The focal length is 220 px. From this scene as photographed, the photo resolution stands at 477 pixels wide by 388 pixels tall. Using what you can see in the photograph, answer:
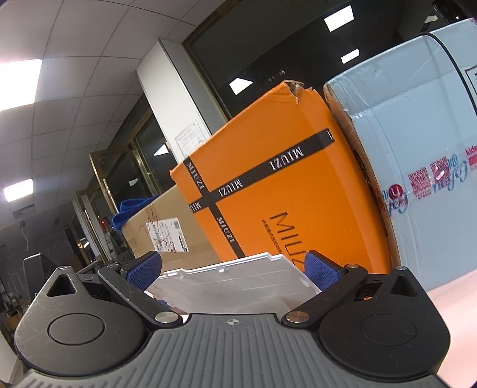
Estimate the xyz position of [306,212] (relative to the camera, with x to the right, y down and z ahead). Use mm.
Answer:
(72, 12, 207)

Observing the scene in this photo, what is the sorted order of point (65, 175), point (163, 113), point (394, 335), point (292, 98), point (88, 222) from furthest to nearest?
1. point (88, 222)
2. point (65, 175)
3. point (163, 113)
4. point (292, 98)
5. point (394, 335)

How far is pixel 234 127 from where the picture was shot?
21.8cm

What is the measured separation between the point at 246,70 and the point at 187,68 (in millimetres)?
1570

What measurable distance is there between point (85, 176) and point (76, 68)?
2767 mm

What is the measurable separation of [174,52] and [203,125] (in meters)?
0.957

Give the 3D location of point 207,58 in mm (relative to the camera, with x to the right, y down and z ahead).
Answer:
(-315, -1760, 2360)

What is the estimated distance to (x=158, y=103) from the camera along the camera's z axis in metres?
2.018

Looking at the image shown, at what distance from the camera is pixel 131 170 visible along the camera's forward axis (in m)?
3.279

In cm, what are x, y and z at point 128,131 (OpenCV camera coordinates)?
(-156.9, -102.8, 301.5)

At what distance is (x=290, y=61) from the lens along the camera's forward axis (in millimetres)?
2898

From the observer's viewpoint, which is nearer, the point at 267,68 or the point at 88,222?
the point at 267,68

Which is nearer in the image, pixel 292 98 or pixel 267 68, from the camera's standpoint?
pixel 292 98

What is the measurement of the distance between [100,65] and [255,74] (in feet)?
7.825

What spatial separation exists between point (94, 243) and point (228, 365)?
15.552 feet

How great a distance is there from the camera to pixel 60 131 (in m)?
2.130

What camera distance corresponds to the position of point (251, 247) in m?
0.270

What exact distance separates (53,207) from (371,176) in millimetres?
5455

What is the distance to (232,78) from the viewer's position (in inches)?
119.08

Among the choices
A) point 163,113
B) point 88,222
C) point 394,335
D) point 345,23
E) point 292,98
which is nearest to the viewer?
point 394,335

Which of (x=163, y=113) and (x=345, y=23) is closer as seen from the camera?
(x=163, y=113)

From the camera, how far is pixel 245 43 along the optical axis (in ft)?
8.109

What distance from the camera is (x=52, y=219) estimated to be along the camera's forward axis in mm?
3829
